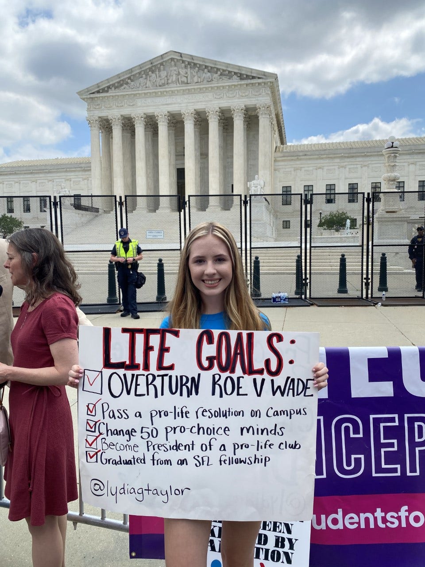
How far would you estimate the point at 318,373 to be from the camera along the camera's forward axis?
1775 mm

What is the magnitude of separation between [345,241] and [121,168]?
38419 millimetres

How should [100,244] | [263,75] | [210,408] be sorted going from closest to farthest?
[210,408] → [100,244] → [263,75]

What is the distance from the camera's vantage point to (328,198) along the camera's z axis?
37.4ft

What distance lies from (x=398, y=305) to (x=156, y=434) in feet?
32.8

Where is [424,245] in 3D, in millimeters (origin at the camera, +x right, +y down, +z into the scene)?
(5776, -1042, 11164)

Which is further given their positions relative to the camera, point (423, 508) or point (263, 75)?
point (263, 75)

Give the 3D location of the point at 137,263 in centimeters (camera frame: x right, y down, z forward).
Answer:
(-173, -46, 952)

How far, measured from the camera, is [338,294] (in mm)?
12164

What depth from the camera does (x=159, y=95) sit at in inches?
1763

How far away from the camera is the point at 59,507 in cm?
197

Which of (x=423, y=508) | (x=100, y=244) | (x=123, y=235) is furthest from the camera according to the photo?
(x=100, y=244)

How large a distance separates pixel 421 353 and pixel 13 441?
2.18 meters

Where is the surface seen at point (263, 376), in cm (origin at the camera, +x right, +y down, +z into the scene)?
(22, 41, 182)

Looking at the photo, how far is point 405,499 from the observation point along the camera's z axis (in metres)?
2.23

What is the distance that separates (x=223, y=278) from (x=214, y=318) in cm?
21

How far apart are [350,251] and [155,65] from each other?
40.2 meters

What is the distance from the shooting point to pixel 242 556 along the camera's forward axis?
1.82 meters

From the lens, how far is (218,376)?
1.81 metres

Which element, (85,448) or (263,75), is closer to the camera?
(85,448)

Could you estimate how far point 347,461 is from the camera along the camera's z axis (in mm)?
2242

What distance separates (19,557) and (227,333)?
1.95 meters

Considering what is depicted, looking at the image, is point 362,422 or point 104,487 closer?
point 104,487
